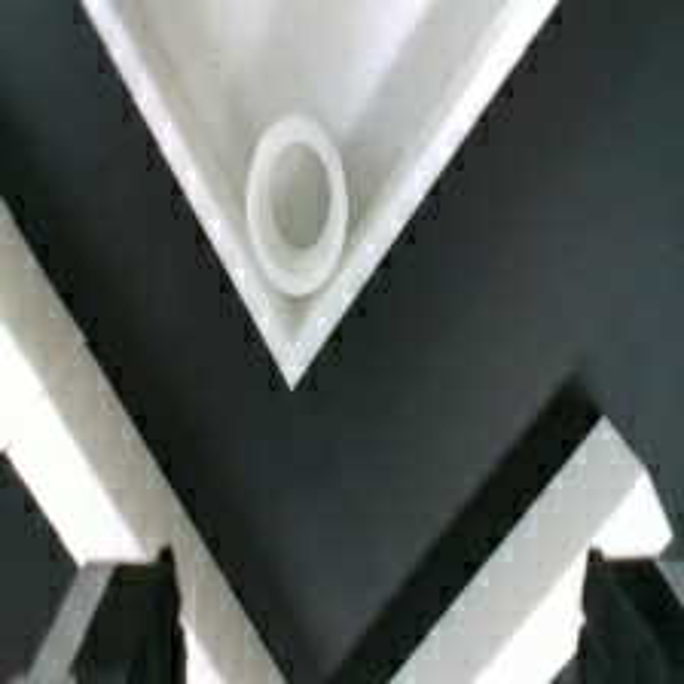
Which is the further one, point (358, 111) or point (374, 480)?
point (374, 480)

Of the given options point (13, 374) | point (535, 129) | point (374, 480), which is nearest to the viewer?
point (13, 374)

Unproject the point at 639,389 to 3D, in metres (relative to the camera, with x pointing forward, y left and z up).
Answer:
(0.204, -0.123, -0.012)

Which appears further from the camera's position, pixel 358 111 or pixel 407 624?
pixel 407 624

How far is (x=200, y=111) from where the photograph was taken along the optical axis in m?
0.177

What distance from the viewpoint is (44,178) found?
0.180 m

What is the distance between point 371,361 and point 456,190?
0.051 meters

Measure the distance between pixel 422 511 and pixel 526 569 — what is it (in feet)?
0.143

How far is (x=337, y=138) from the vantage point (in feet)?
0.595

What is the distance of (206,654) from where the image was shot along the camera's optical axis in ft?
0.605

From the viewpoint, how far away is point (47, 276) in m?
0.186

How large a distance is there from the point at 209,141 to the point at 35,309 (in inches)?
2.79

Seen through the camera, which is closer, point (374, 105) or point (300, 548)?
point (374, 105)

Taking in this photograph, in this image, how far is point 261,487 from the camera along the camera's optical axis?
20.5cm

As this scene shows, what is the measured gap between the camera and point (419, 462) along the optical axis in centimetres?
20.6

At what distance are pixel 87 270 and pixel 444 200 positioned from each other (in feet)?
0.456

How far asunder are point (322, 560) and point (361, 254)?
8.0cm

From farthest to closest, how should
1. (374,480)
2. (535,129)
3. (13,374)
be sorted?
(374,480)
(535,129)
(13,374)

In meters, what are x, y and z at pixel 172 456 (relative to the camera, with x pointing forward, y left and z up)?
(0.201, 0.073, -0.028)

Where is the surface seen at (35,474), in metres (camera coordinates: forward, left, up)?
(0.170, 0.109, -0.027)

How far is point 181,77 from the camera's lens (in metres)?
0.176

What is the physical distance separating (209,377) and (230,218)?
1.62 inches

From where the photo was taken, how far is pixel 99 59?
0.571 ft
